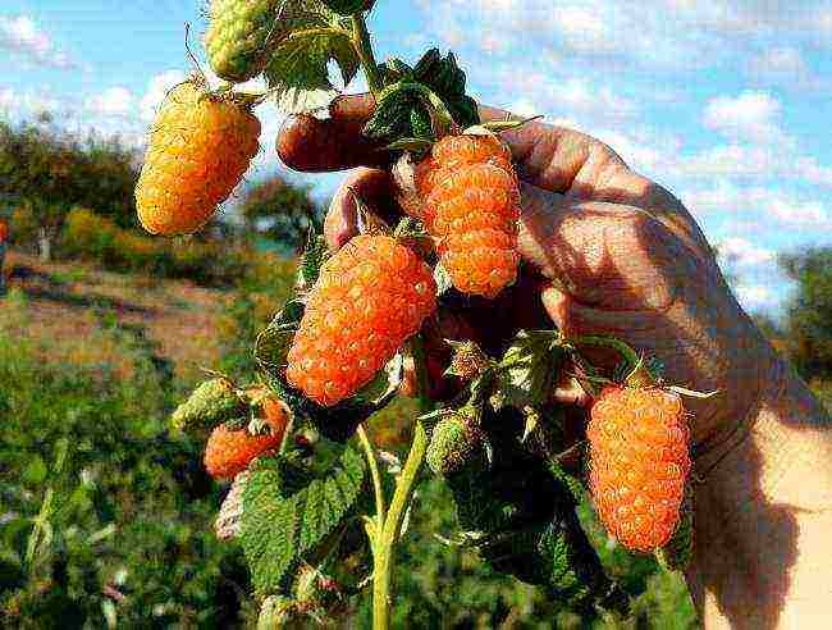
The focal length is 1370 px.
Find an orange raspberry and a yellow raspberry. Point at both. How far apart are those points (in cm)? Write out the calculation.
Orange raspberry: at (359, 316), depth ≈ 33.4 cm
Yellow raspberry: at (193, 159), depth ≈ 35.8 cm
Offset across the image ≈ 6.1 cm
Depth offset = 35.8 - 33.4 = 2.4 cm
Total distance = sqrt(offset across the image^2 + depth offset^2) = sqrt(6.1^2 + 2.4^2) = 6.6 cm
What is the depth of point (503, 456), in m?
0.428
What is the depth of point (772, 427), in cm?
48.2
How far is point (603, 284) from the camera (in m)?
0.424
